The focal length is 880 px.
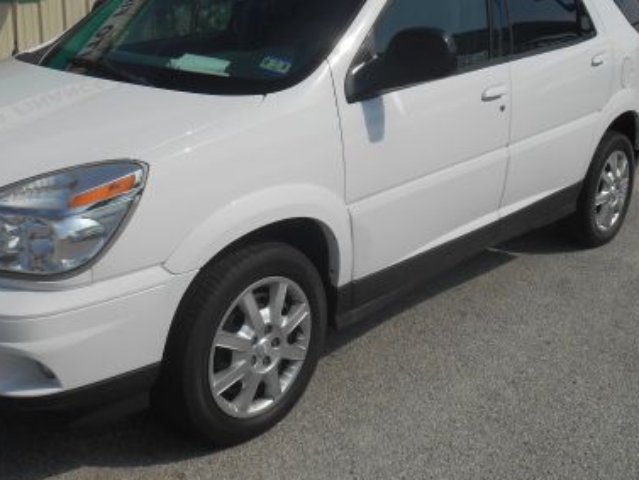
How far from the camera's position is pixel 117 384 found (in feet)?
9.28

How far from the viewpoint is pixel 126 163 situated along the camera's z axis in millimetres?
2777

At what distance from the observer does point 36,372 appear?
2.70 meters

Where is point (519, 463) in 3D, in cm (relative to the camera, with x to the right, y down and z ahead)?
(72, 81, 326)

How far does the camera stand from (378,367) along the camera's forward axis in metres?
3.95

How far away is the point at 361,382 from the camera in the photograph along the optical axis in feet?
12.5

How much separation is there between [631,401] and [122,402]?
2115 mm

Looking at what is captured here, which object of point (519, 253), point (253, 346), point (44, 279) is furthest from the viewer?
point (519, 253)

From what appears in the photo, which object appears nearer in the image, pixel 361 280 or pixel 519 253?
pixel 361 280

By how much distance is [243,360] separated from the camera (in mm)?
3204

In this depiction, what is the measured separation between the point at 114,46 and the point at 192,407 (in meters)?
1.69

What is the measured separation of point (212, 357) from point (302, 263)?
484 millimetres

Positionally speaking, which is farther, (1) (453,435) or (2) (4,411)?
(1) (453,435)

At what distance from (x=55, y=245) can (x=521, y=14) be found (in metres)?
2.73

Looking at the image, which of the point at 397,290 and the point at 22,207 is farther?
the point at 397,290

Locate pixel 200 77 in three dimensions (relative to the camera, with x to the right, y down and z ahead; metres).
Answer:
(-0.46, -0.63, 3.38)

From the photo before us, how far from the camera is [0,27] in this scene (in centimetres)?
1015

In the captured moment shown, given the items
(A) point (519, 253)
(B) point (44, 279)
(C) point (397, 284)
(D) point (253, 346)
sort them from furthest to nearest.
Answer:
(A) point (519, 253) > (C) point (397, 284) > (D) point (253, 346) > (B) point (44, 279)

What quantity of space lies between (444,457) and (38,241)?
1648mm

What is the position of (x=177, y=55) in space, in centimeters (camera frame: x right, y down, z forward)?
(-60, -78, 368)

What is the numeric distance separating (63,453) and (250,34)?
1.79 meters

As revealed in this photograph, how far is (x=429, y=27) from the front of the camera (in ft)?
11.9

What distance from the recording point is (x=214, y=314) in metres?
3.00
